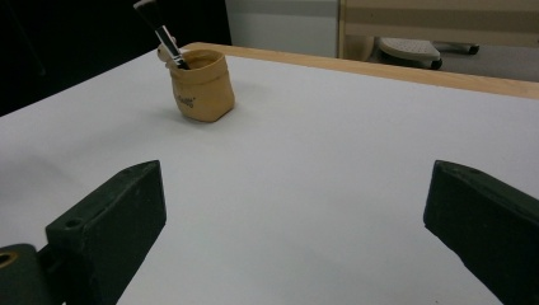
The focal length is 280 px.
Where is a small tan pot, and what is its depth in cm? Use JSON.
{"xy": [202, 92], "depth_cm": 34.9}
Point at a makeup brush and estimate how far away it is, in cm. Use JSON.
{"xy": [151, 14], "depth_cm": 30.7}
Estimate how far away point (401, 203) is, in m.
0.238
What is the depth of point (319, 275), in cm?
19.9
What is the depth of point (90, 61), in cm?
100.7
